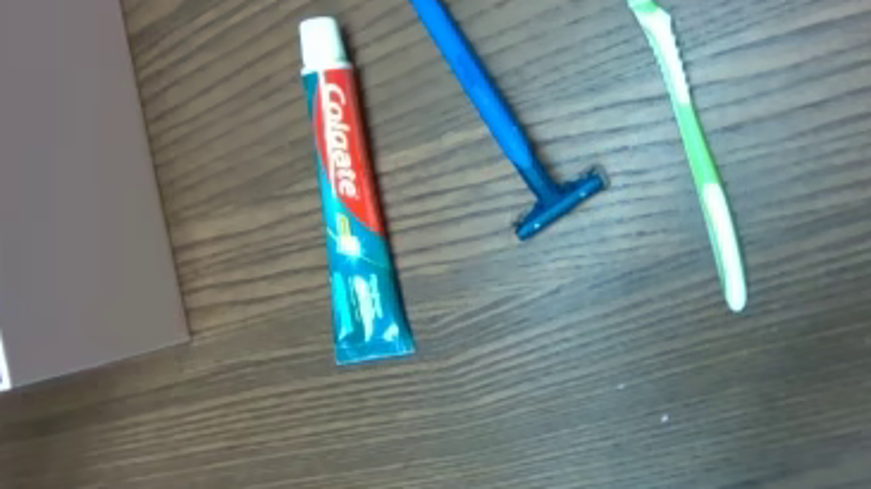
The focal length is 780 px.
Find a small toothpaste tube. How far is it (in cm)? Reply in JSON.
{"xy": [371, 327], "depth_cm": 33.2}
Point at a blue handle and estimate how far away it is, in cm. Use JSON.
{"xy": [435, 17], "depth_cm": 31.6}
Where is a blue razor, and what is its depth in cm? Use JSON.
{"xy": [561, 199], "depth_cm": 30.6}
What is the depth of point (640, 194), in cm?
30.8
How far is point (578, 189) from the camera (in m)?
0.304
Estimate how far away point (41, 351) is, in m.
0.290
